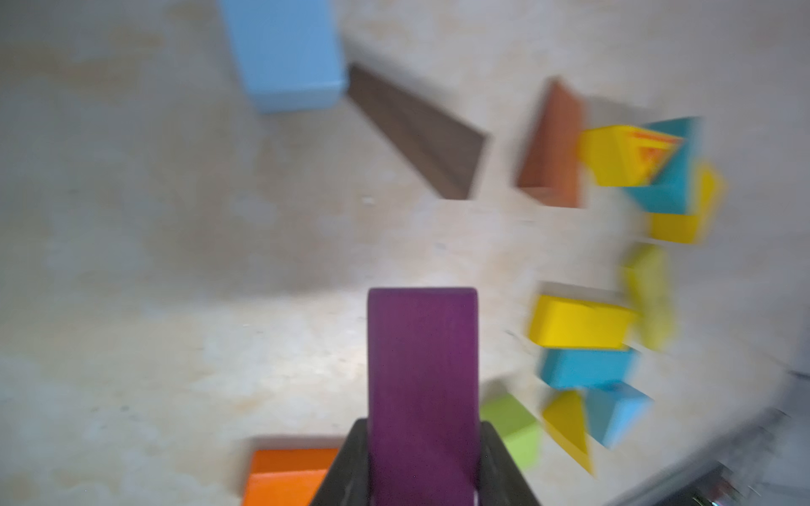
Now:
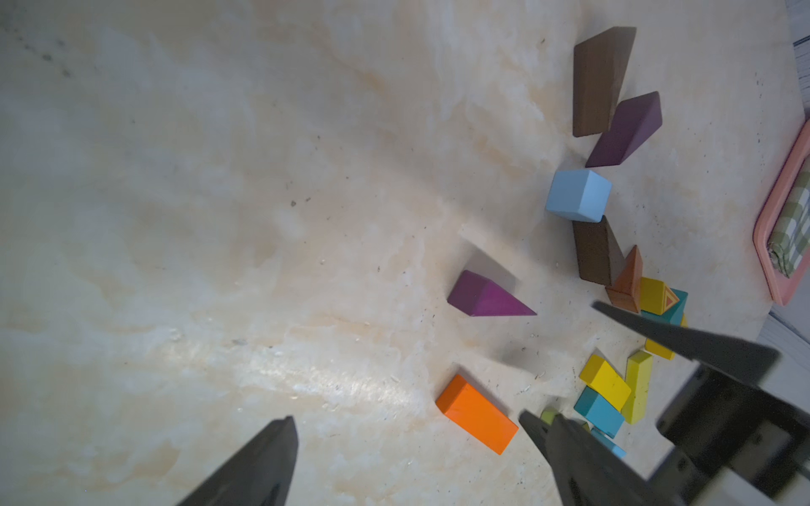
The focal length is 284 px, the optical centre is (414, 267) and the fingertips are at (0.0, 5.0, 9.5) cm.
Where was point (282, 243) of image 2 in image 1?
out of view
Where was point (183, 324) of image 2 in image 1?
out of view
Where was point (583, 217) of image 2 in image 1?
[321, 94]
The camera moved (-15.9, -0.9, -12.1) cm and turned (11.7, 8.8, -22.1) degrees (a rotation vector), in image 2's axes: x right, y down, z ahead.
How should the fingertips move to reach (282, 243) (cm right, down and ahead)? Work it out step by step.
Same point in image 1: out of view, so can't triangulate
Depth ≈ 15.1 cm
Right of the camera = (x - centre x) * depth / focal length = (282 - 414) * 15.1 / 284 = -7.0 cm
Down from the camera = (y - centre y) * depth / focal length = (243 - 267) * 15.1 / 284 = -1.3 cm
From the fingertips = (right, down, depth) - fingertips = (-7.0, -1.3, 15.1) - (0.0, 5.0, 9.5) = (-7.0, -6.3, 5.6) cm
Would closing now pinch that exact spot? no
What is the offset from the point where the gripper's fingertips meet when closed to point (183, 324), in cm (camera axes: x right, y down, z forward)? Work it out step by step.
Same point in image 1: out of view, so can't triangulate
Depth ≈ 13.9 cm
Right of the camera ≈ -11.4 cm
Down from the camera ≈ 2.6 cm
From the fingertips = (right, down, depth) - fingertips = (-11.4, 2.6, 13.9) - (0.0, 5.0, 9.5) = (-11.4, -2.4, 4.4) cm
Would closing now pinch that exact spot? no
